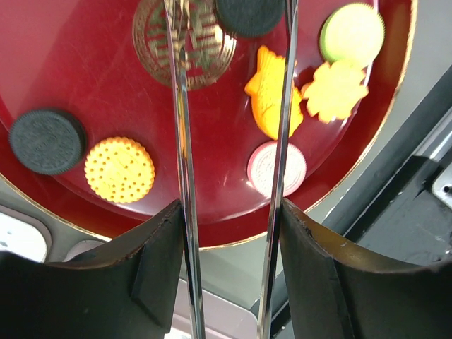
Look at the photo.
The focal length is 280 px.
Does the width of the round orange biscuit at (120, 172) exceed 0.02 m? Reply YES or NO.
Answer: YES
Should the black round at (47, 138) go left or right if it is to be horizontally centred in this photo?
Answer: Right
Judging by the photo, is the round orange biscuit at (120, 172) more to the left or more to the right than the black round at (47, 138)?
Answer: Right
